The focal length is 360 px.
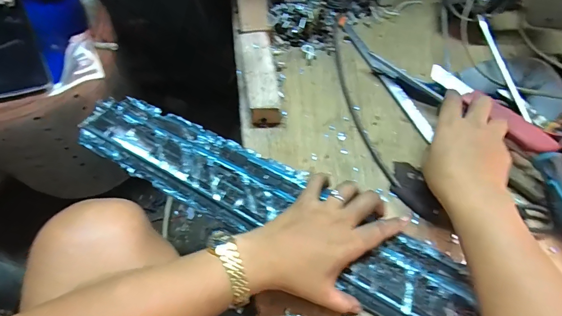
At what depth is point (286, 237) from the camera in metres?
0.328

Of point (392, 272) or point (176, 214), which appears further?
point (176, 214)

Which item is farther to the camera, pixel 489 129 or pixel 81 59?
pixel 81 59

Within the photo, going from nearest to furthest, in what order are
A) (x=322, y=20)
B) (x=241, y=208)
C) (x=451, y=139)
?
(x=451, y=139) < (x=241, y=208) < (x=322, y=20)

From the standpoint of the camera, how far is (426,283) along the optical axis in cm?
35.9

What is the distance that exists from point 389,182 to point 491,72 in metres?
0.202

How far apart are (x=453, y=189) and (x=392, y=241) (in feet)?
0.293

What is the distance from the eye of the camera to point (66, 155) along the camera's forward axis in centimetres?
56.9

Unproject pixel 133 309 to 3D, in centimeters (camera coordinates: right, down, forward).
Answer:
(-10.6, 11.0, 26.0)

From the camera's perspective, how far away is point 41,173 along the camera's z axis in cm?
58.8

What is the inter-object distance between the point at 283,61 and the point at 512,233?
0.353 meters

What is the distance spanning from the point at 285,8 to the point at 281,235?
13.01 inches

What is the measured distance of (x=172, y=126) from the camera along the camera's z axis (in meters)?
0.443

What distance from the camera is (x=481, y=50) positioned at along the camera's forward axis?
506mm

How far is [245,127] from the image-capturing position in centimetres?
45.7

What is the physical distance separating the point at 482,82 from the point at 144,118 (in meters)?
0.439

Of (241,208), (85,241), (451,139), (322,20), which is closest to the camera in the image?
(85,241)

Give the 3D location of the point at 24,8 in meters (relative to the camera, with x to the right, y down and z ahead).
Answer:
(-0.342, -0.199, 0.479)

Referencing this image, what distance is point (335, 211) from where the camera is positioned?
1.148ft

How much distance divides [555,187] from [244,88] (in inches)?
14.59

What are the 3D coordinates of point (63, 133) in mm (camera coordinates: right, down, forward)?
(-318, -35, 527)

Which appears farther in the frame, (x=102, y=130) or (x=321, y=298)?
(x=102, y=130)

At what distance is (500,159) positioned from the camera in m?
0.351
